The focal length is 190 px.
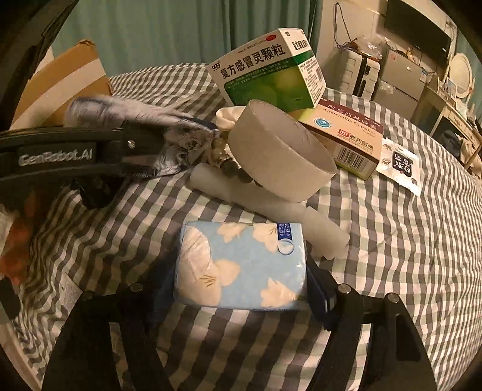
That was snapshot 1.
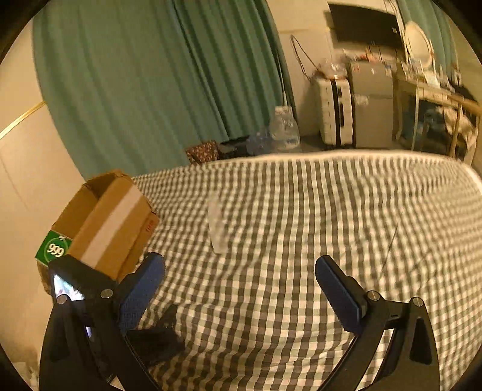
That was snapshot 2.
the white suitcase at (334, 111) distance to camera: 120 centimeters
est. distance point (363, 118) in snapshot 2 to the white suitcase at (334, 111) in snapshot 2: 26 centimeters
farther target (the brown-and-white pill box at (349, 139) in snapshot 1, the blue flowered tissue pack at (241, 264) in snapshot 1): The brown-and-white pill box
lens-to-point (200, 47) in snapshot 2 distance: 139 centimeters
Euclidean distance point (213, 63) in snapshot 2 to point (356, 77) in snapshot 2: 137 centimeters
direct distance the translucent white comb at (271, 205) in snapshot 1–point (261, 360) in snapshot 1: 10 centimeters
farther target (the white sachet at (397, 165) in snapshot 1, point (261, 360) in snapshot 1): The white sachet at (397, 165) in snapshot 1
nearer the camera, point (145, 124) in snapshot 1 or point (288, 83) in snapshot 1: Point (145, 124) in snapshot 1
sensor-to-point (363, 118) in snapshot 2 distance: 114 centimeters
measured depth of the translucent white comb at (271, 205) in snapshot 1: 12 centimeters
